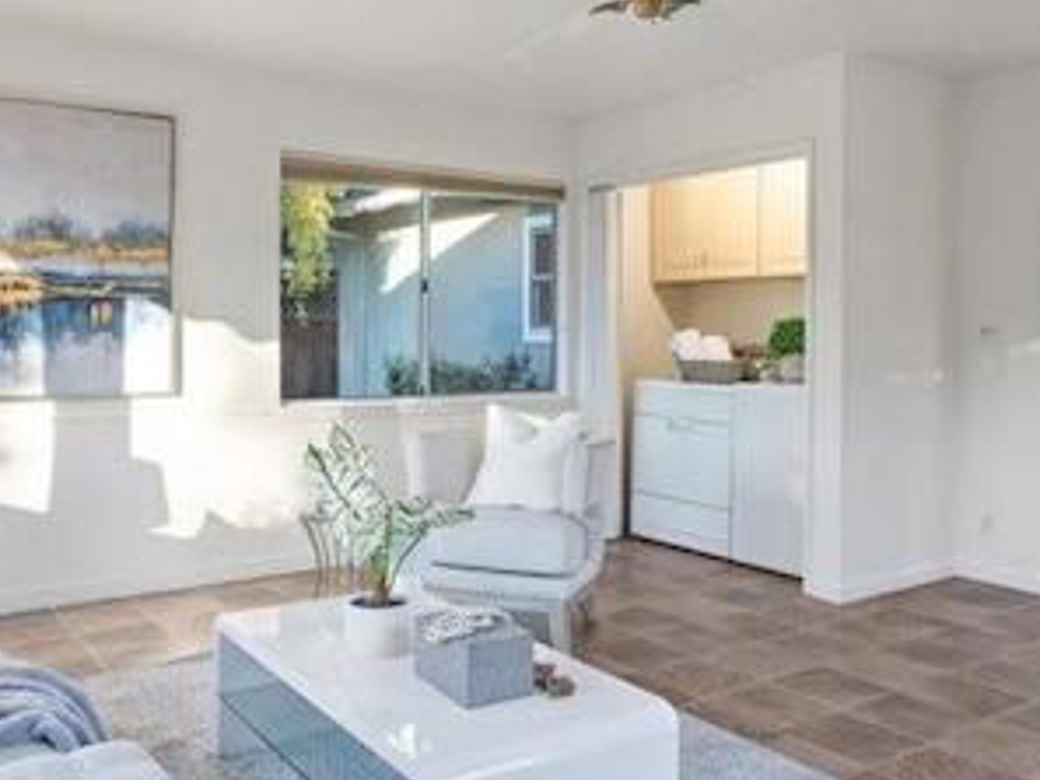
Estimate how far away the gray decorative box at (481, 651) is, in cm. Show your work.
Opposite edges: (411, 657), (535, 657)
Real span ≈ 27.2 cm
Apparent span = 535 − 411 = 124 px
Focal length ≈ 1050 px
Depth = focal length × real span / apparent span = 1050 × 27.2 / 124 = 230.3 cm
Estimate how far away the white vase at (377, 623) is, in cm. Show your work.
Opposite edges: (342, 623), (411, 623)
Real span ≈ 17.1 cm
Apparent span = 411 − 342 = 69 px
Depth = focal length × real span / apparent span = 1050 × 17.1 / 69 = 260.2 cm
